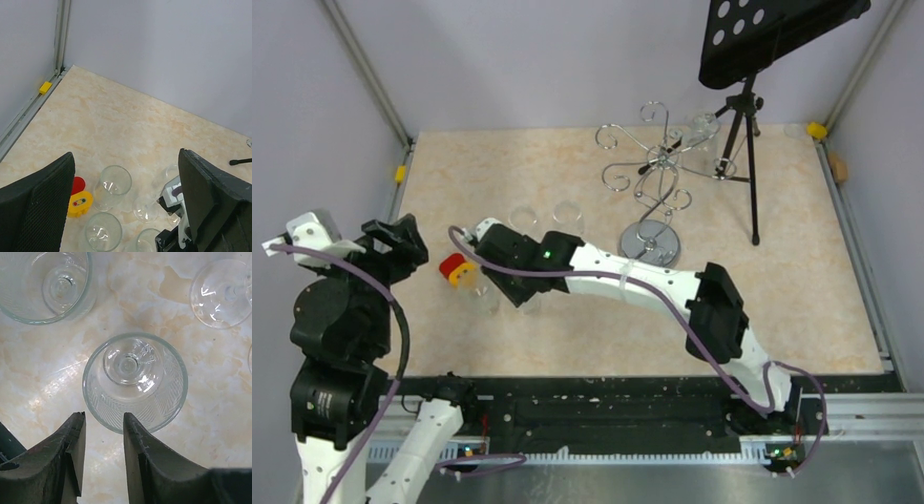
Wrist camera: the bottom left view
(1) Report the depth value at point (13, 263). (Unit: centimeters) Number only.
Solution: 24
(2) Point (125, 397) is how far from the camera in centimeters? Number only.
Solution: 27
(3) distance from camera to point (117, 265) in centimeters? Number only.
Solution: 25
